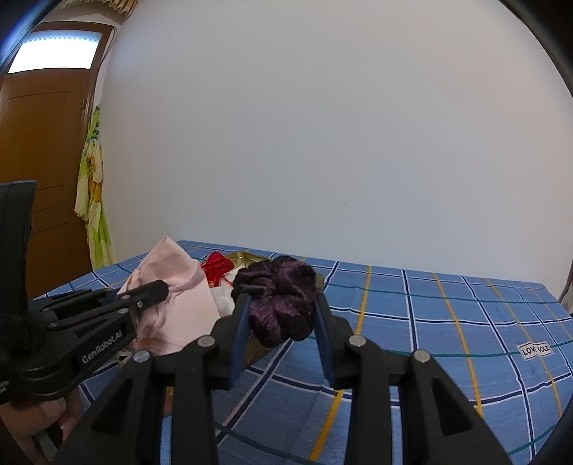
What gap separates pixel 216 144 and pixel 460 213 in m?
0.673

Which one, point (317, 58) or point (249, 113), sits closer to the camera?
point (317, 58)

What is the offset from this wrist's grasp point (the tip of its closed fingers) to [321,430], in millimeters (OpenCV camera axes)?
(32, 118, 8)

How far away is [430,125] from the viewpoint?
35.8 centimetres

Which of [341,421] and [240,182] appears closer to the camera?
[341,421]

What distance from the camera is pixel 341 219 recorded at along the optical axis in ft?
1.697

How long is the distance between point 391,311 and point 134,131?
107.9cm

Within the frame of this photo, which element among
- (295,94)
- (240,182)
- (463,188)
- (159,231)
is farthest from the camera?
(159,231)

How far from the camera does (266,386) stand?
0.189 m

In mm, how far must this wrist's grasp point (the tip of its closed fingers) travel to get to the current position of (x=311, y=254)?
452

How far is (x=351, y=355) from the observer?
0.243 feet

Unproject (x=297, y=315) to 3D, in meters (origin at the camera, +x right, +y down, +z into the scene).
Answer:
(0.007, 0.035, 0.109)

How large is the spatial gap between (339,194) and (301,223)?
0.122 m

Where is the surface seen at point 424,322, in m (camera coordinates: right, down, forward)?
(0.211, 0.113, 0.269)

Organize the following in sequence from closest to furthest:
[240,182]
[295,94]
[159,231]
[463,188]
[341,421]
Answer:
[341,421]
[463,188]
[295,94]
[240,182]
[159,231]

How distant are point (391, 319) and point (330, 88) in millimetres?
504

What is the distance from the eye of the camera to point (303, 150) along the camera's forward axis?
0.501 metres

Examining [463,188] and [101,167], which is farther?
[101,167]

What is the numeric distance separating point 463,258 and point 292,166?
0.486 meters

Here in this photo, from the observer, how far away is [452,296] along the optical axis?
12.79 inches

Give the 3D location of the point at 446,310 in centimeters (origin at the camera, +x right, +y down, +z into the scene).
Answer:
(27.5, 10.8, 28.7)

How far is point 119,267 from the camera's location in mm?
479

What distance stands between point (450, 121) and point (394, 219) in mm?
283

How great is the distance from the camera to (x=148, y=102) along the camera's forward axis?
0.638 metres

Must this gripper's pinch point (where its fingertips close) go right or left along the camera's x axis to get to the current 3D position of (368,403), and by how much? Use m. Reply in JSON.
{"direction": "right", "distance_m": 0.024}

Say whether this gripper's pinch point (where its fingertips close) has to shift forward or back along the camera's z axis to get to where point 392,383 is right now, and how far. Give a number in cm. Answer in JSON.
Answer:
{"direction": "back", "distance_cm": 6.3}

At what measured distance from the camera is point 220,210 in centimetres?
65.1
